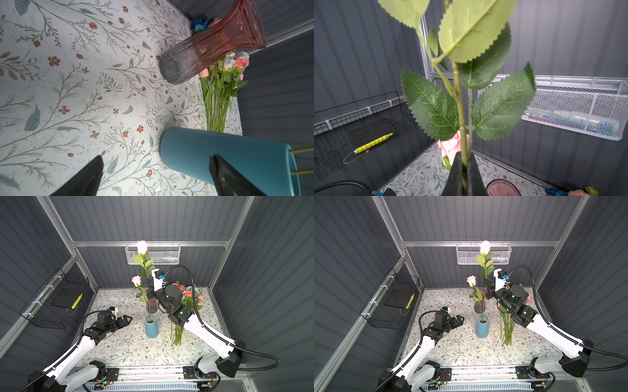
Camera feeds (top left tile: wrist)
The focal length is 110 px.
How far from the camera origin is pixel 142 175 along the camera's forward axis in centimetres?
24.1

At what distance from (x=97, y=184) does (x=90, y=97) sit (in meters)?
0.160

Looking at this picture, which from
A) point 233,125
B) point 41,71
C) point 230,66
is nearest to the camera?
point 41,71

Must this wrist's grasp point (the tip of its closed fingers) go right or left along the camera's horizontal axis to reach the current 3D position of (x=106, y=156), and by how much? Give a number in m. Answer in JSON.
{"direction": "left", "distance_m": 0.095}

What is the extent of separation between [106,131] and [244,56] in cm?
60.4

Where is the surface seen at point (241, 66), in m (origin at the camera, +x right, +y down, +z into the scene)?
(0.372, -0.132, 0.488)

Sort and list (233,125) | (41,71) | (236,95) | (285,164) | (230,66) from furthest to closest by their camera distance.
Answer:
(233,125) → (236,95) → (230,66) → (41,71) → (285,164)

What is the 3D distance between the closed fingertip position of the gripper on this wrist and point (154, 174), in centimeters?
20.3

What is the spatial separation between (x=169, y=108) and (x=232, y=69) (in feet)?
1.177

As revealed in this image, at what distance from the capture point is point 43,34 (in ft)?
0.600

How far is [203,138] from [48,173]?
250mm

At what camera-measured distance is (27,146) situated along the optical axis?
0.501 feet

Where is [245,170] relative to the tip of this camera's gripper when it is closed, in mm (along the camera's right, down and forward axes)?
(116, 37, 49)

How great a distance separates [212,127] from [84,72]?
1.429 ft

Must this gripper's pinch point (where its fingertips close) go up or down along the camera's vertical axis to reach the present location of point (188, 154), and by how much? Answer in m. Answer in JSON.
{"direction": "down", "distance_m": 0.049}

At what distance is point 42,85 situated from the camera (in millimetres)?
172

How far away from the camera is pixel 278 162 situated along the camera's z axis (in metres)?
0.126

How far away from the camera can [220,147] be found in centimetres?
17.4

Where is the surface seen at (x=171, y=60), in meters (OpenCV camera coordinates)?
(0.038, -0.090, 0.284)

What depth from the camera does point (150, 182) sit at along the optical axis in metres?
0.250

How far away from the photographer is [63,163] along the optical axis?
17.1cm

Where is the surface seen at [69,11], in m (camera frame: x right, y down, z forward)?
(-0.169, -0.157, 0.212)

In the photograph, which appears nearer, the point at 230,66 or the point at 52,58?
the point at 52,58

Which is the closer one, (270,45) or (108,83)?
(108,83)

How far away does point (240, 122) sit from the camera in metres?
0.687

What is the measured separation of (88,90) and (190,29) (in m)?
0.468

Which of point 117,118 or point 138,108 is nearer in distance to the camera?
point 117,118
